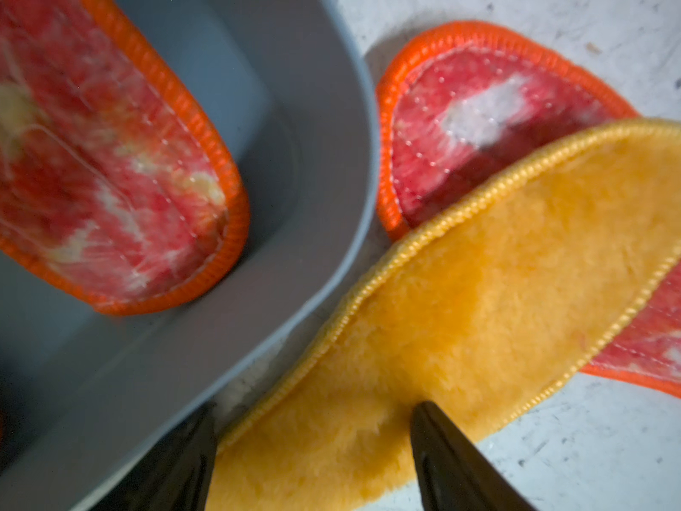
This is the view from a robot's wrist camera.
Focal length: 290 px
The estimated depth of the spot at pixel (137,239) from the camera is 6.6 cm.
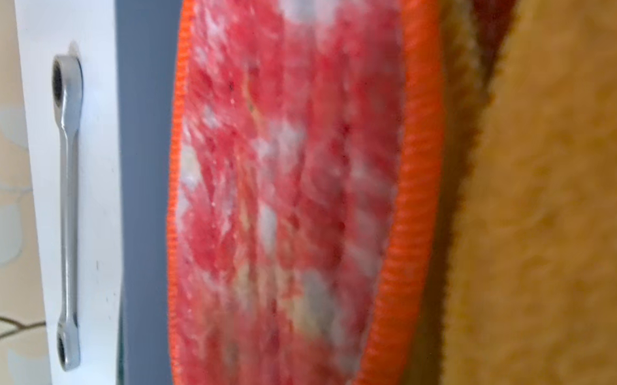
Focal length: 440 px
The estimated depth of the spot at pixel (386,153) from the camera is 7.0 cm.
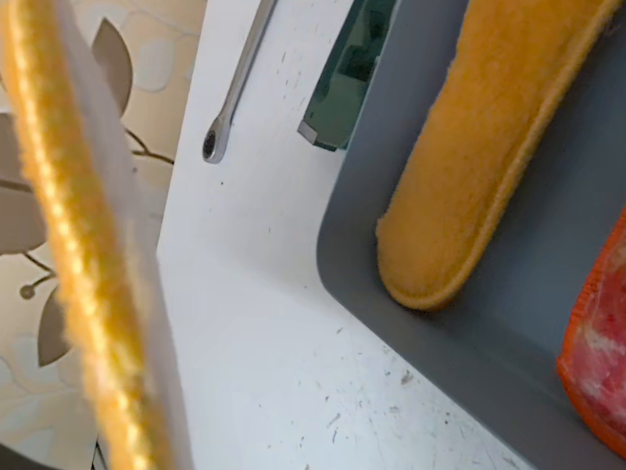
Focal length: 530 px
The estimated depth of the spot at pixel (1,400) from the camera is 58.0 cm.
